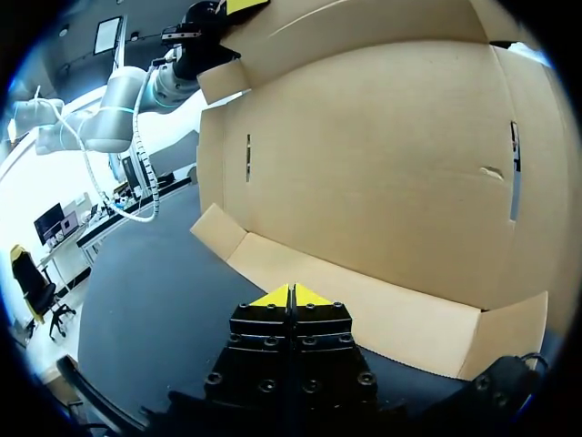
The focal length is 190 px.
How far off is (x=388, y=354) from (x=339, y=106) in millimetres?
135

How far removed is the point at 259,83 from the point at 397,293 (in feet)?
0.636

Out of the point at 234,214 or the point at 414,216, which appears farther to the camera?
the point at 234,214

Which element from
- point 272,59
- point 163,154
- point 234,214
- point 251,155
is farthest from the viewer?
point 163,154

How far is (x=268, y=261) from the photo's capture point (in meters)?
0.149

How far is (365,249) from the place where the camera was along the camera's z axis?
10.5 centimetres

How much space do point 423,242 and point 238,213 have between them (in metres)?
0.164

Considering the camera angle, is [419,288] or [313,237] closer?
[419,288]

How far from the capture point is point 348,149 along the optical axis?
0.326ft

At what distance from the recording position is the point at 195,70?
0.176 meters

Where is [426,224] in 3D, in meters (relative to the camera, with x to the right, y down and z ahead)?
(0.067, 0.003, 0.079)

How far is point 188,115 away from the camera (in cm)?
258.9

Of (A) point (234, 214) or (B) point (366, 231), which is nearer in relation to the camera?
(B) point (366, 231)

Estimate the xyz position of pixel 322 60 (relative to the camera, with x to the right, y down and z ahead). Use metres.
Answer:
(0.020, -0.105, 0.094)

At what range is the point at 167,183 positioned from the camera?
1.118 m

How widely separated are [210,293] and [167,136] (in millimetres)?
3313

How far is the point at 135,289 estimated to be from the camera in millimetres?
142

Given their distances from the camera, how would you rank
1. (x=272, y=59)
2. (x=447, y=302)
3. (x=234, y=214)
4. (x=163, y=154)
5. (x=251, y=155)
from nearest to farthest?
(x=447, y=302)
(x=272, y=59)
(x=251, y=155)
(x=234, y=214)
(x=163, y=154)

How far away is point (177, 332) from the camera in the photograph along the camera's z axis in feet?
0.313

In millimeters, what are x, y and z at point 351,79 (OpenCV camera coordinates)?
(34, -81, 86)

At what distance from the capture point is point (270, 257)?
15.3 cm

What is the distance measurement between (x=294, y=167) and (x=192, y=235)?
18.1 centimetres

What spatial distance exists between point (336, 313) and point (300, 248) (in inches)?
2.75
